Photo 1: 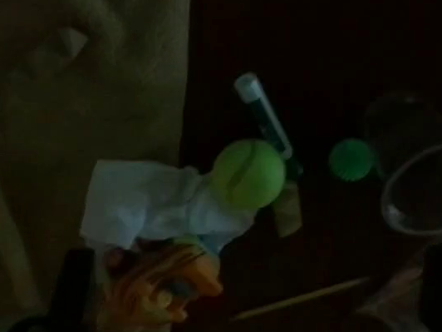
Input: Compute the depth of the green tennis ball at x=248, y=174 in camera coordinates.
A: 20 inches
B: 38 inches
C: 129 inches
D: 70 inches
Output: A
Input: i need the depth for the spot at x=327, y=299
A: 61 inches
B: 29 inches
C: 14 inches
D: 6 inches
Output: B
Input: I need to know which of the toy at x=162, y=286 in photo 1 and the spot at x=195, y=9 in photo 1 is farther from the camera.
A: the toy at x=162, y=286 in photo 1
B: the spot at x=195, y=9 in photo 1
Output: A
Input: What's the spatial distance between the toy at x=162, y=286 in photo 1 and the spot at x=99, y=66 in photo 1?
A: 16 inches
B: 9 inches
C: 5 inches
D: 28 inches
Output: B
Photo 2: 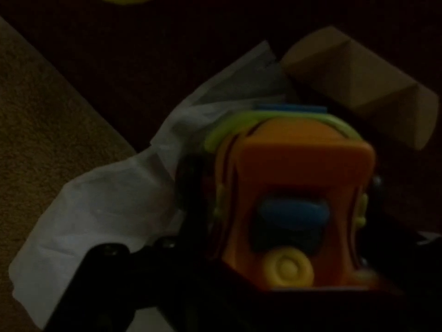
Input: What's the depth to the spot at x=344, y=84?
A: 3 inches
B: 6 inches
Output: B
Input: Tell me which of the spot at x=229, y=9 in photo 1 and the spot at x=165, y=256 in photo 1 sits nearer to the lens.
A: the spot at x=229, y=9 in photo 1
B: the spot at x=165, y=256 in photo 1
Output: A
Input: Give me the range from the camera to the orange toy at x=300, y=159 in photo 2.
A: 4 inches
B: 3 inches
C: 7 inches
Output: A
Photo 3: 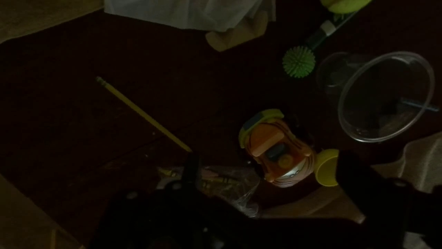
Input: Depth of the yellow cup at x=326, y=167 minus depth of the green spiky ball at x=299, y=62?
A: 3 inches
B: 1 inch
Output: A
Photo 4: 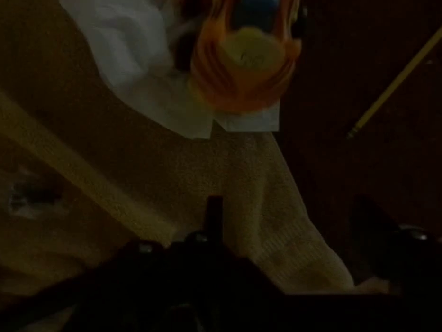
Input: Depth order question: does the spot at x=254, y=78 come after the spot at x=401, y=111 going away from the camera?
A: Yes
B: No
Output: B
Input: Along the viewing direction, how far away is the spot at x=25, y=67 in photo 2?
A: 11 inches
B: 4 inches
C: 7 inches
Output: C
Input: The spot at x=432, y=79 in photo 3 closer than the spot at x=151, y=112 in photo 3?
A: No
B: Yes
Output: B
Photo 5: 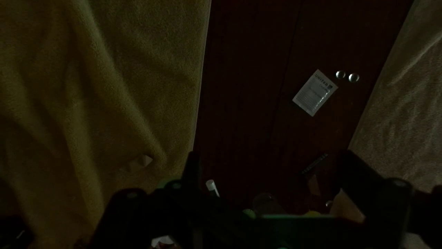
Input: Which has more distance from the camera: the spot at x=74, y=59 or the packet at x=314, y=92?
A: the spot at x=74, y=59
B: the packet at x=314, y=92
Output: B
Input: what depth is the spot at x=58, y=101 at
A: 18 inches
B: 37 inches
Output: A
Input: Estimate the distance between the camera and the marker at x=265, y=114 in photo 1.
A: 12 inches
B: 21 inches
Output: B
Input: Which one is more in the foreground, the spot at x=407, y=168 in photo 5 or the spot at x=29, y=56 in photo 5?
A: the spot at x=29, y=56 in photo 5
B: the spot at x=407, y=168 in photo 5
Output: A
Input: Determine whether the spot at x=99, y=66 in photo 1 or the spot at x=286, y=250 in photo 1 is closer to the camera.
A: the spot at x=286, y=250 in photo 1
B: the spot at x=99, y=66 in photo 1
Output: B
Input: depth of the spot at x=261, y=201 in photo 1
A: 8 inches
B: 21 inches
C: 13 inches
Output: B
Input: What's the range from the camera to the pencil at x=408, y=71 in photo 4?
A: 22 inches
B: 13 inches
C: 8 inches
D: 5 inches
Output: B
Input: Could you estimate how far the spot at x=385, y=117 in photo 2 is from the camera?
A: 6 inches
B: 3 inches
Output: A
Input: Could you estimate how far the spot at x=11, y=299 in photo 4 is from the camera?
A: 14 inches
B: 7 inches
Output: A
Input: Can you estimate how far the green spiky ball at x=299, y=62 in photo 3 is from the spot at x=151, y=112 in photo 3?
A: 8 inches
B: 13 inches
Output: A
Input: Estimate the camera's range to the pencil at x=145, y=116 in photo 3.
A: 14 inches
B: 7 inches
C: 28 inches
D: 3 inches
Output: A
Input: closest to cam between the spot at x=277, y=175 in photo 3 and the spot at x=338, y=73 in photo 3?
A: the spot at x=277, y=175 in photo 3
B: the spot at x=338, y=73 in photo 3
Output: B
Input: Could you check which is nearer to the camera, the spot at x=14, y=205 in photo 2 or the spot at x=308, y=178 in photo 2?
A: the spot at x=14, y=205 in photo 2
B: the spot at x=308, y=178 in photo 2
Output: B
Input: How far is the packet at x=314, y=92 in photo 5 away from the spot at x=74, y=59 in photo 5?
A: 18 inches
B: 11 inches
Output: A
